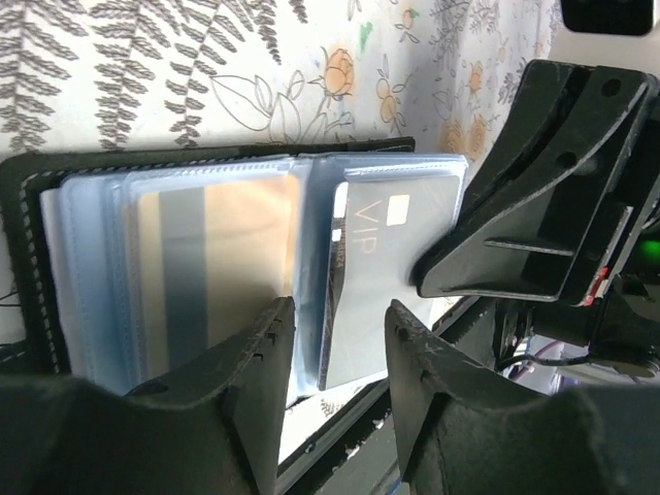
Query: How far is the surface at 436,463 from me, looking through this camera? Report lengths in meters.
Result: ~0.07 metres
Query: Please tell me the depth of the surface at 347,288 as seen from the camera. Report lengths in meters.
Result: ~0.16 metres
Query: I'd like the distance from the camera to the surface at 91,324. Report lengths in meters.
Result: ~0.11 metres
